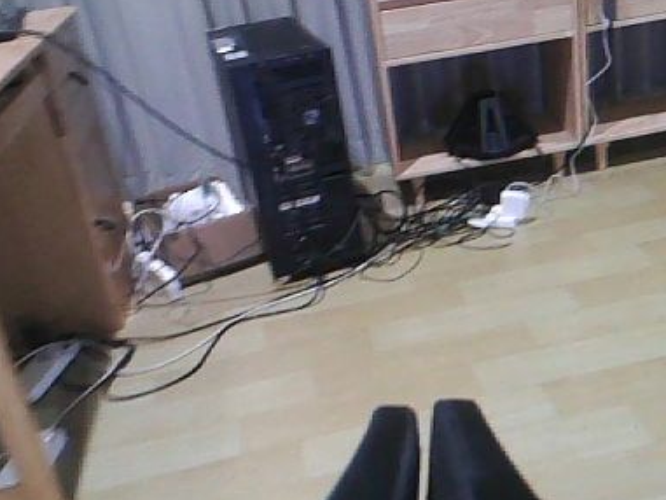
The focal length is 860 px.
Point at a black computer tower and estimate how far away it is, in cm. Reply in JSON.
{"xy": [275, 65], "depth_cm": 203.3}
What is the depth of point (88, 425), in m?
1.791
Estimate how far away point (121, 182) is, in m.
2.602
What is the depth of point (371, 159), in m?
2.907
